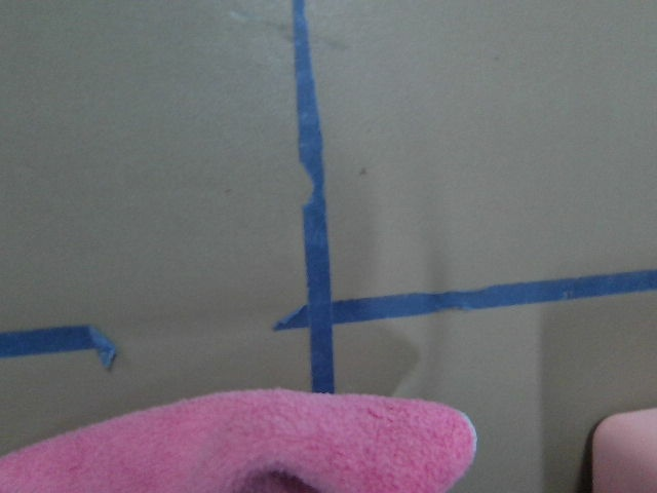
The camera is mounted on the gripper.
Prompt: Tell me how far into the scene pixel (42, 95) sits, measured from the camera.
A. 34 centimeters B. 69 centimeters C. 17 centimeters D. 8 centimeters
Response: C. 17 centimeters

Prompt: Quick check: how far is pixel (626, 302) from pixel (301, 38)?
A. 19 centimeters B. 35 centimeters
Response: A. 19 centimeters

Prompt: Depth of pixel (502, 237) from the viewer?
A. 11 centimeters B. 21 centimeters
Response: B. 21 centimeters

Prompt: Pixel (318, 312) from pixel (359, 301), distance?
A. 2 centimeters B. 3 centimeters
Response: A. 2 centimeters

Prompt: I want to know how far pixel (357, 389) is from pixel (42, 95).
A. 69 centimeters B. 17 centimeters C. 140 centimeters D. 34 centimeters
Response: B. 17 centimeters

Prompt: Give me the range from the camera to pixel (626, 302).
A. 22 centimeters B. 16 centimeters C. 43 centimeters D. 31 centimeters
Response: A. 22 centimeters

